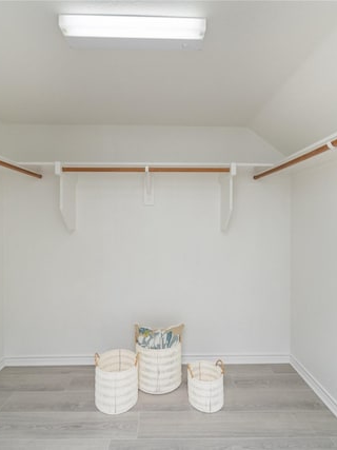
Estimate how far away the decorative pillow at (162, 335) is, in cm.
220.9
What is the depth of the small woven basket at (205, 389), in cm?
185.2
